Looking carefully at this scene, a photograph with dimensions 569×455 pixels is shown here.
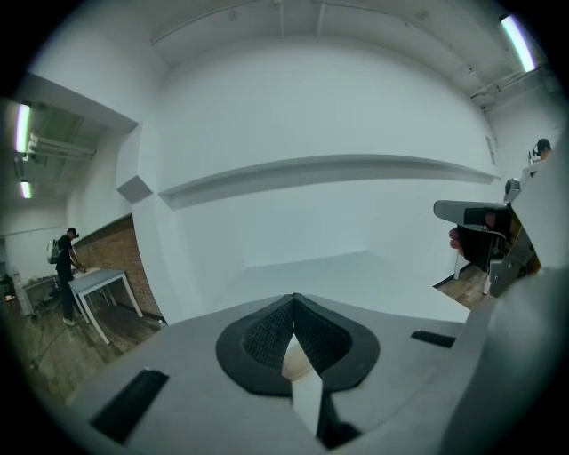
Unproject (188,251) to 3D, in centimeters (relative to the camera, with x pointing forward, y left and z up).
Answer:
(102.0, 88.9, -20.9)

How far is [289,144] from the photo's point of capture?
0.773 m

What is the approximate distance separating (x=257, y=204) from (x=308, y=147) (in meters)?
0.528

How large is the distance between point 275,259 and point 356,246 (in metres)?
0.653

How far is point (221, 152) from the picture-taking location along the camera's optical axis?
0.775m

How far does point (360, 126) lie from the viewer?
29.67 inches

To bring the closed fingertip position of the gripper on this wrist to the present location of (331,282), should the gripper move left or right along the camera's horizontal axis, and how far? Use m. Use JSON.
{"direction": "right", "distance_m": 0.213}

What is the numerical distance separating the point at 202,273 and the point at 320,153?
134.4 centimetres

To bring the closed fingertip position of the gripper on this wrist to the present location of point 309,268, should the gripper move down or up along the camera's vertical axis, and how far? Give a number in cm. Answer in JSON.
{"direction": "down", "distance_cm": 22.2}

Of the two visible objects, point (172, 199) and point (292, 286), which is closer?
point (292, 286)

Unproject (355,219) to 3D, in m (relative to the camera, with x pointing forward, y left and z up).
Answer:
(0.982, -0.509, 0.059)

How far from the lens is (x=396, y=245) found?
3.345ft

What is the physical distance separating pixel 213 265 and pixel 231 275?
176mm

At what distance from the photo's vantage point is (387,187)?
94.6 cm

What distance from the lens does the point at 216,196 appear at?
955 mm

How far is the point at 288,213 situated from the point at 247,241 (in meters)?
0.377

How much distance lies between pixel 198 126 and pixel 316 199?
1.051 metres

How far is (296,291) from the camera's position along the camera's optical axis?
0.641 m

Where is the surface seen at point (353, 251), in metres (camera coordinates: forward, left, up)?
(1.016, -0.515, -0.190)

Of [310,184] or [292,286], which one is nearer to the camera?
[292,286]

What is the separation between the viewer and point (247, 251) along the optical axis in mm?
1015

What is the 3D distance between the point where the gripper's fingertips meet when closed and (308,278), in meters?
0.687

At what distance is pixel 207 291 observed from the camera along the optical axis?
1073 millimetres

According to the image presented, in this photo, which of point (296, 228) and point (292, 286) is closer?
point (292, 286)

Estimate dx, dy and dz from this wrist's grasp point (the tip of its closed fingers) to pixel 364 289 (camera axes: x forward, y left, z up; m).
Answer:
(0.440, -0.345, -0.236)
